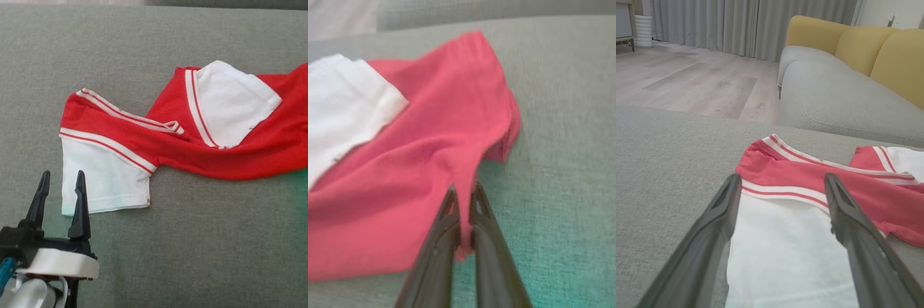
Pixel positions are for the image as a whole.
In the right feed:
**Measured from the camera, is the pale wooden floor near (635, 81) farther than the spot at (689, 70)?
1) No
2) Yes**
1

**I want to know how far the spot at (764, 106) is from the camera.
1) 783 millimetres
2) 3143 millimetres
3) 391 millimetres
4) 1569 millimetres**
4

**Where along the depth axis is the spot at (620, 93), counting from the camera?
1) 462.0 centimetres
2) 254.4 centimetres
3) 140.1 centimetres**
3

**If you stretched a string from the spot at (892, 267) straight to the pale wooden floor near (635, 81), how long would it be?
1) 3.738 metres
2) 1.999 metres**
2

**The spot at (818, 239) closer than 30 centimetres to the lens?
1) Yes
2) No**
1

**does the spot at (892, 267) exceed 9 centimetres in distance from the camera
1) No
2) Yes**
1

